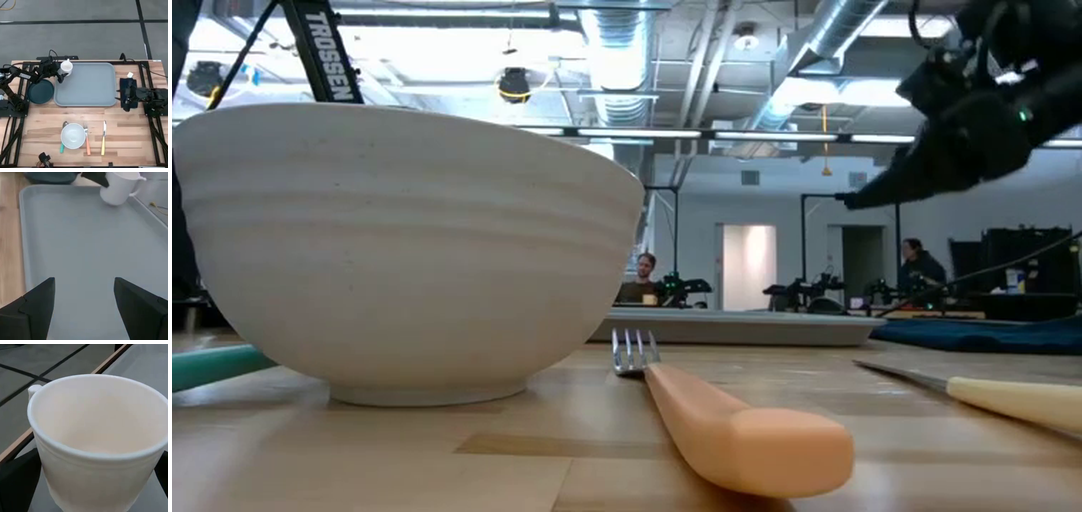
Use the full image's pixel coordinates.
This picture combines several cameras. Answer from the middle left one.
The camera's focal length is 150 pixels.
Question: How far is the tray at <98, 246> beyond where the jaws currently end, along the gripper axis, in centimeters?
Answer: Something like 22 centimeters.

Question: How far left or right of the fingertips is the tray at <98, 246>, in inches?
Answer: 2 inches to the right, approximately.

